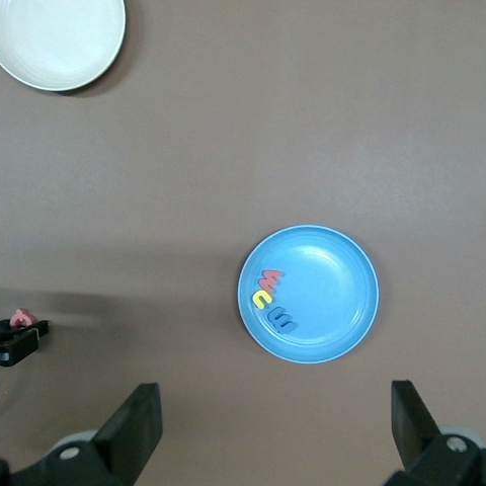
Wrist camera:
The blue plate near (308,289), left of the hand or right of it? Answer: right
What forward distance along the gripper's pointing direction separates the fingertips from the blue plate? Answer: 15.7 inches
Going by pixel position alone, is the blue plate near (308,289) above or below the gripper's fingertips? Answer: above
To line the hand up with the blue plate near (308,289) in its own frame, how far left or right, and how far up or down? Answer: 0.9 inches right and 2.0 inches down
